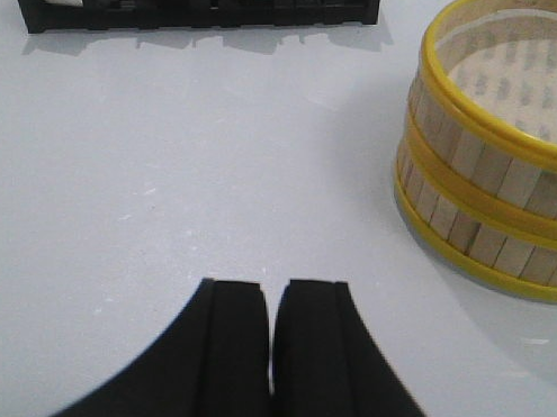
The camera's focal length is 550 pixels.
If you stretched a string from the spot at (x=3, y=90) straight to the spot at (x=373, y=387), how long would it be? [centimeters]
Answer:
~57 cm
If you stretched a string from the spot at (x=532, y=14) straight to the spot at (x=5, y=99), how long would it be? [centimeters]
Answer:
~49 cm
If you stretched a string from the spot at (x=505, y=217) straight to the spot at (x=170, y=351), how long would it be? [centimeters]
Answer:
~32 cm
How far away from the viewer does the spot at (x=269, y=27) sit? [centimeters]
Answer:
About 64 cm from the camera.
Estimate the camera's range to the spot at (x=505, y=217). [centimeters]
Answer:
Looks like 36 cm.
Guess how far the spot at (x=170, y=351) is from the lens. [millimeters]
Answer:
The depth is 85 mm.
